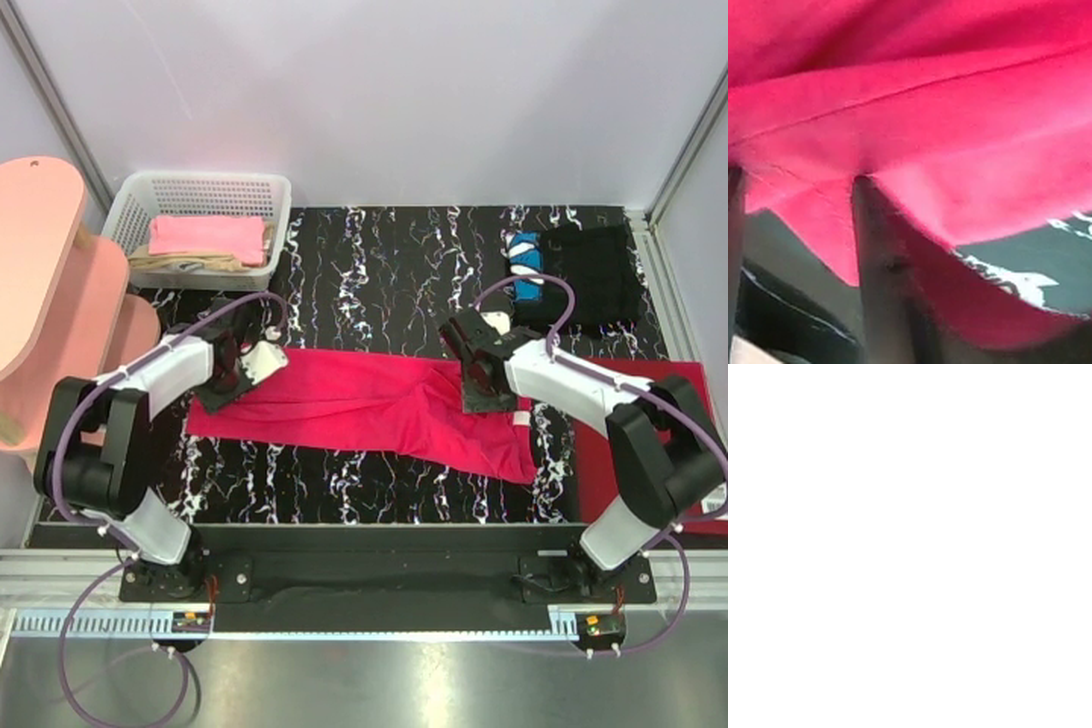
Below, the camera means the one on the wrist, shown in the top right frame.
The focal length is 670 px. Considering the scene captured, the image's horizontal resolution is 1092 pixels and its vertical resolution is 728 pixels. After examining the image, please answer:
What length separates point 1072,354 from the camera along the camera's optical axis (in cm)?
3.8

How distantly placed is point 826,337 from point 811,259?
6.2 cm

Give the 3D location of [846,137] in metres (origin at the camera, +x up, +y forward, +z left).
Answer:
(0.010, 0.146, 0.014)

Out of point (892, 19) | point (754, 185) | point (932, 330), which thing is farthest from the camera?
point (754, 185)

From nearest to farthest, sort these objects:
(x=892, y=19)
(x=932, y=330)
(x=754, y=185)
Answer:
(x=932, y=330)
(x=892, y=19)
(x=754, y=185)

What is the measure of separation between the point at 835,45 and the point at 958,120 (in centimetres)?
3.0

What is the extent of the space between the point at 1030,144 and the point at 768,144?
0.058 meters

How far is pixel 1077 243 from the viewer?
18.3 centimetres

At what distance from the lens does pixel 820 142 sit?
149 millimetres

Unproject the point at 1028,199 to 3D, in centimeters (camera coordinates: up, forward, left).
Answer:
(-0.3, 16.1, -2.6)

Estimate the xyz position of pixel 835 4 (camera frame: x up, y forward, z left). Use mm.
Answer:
(35, 131, 15)

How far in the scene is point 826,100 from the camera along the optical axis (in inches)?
5.58

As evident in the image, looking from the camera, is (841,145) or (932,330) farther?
(841,145)

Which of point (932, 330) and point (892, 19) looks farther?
point (892, 19)

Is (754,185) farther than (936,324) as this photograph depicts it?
Yes

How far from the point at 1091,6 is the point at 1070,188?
1.87 inches

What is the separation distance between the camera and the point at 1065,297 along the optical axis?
0.205 meters

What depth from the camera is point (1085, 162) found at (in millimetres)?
150

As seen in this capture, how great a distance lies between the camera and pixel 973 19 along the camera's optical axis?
0.126m

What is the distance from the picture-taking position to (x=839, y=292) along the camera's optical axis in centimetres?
24.0

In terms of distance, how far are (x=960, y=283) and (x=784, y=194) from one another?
86 mm

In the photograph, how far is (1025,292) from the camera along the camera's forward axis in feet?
0.683

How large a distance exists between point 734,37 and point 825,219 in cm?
5.4
